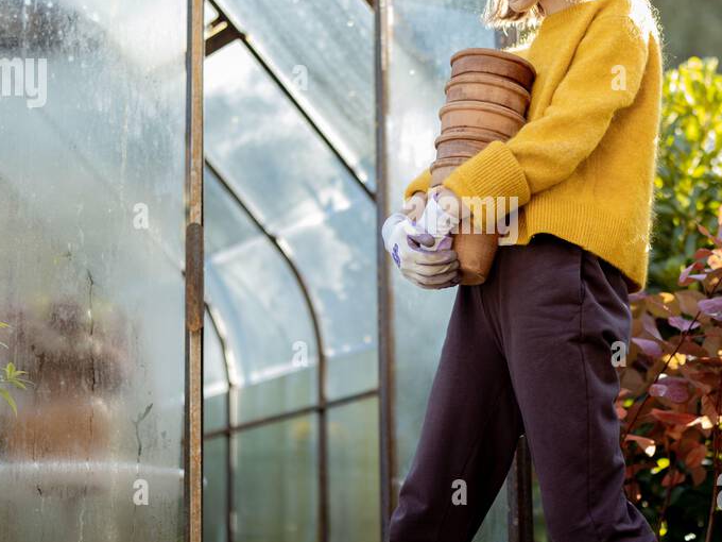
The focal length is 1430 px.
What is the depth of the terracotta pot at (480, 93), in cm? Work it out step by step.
Edges: (444, 93), (530, 97)
Actual size ~ 16.7 cm
Apparent size = sqrt((530 - 444)**2 + (97 - 93)**2) = 86 px
Depth = focal length * actual size / apparent size = 1430 * 16.7 / 86 = 277.7 cm
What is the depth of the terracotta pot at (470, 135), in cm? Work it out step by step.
Edges: (436, 135), (512, 136)
Actual size ~ 14.7 cm
Apparent size = sqrt((512 - 436)**2 + (136 - 135)**2) = 76 px
Depth = focal length * actual size / apparent size = 1430 * 14.7 / 76 = 276.6 cm
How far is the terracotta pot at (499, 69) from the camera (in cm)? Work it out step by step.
Edges: (450, 61), (535, 74)
Actual size ~ 16.8 cm
Apparent size = sqrt((535 - 450)**2 + (74 - 61)**2) = 86 px
Depth = focal length * actual size / apparent size = 1430 * 16.8 / 86 = 279.3 cm
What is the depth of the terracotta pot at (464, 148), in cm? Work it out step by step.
Edges: (435, 142), (494, 142)
Actual size ~ 11.2 cm
Apparent size = 494 - 435 = 59 px
Depth = focal length * actual size / apparent size = 1430 * 11.2 / 59 = 271.5 cm
